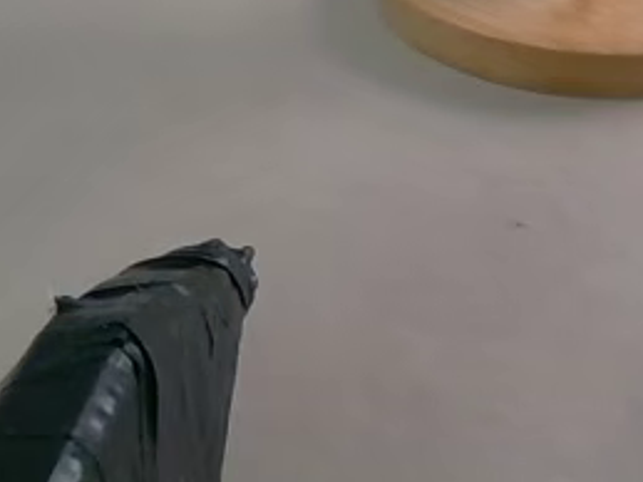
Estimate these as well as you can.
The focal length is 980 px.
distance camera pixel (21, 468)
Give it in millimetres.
Pixel (21, 468) sits about 64mm away.
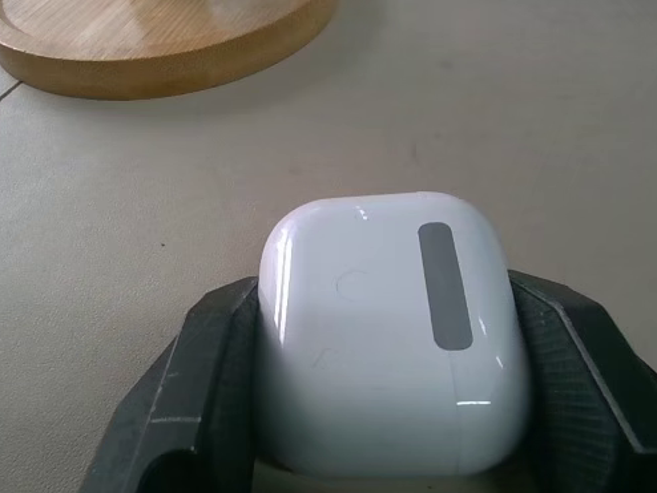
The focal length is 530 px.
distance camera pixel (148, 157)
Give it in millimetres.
Pixel (148, 157) sits about 149mm away.
